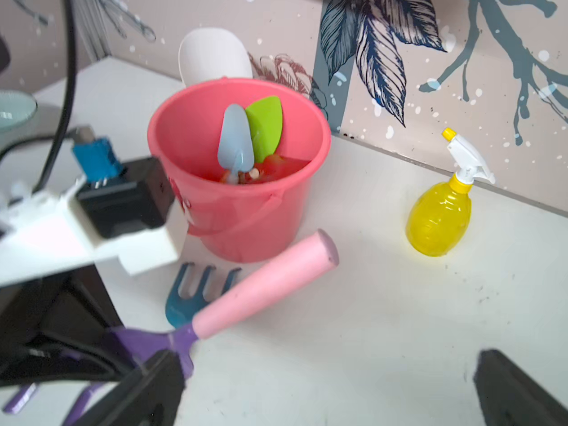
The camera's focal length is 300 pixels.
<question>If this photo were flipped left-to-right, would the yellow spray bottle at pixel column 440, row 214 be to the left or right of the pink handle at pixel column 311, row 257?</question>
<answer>left</answer>
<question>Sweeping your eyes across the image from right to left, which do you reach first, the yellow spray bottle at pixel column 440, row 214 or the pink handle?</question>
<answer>the yellow spray bottle</answer>
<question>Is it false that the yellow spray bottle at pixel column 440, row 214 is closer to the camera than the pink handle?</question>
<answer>yes</answer>
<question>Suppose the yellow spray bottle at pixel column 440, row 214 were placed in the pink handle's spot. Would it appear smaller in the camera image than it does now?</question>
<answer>no</answer>
